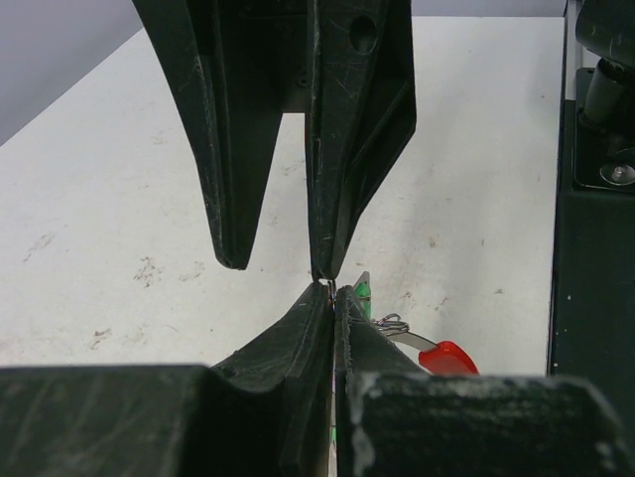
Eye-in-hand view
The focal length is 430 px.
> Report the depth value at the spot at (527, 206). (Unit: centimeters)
37.7 centimeters.
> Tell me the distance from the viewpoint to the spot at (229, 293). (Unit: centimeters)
38.0 centimeters.
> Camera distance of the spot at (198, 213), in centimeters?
45.4 centimeters.
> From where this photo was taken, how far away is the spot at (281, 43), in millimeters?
162 millimeters.
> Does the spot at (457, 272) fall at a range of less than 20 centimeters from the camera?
No.
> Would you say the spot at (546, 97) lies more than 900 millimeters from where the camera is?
No.
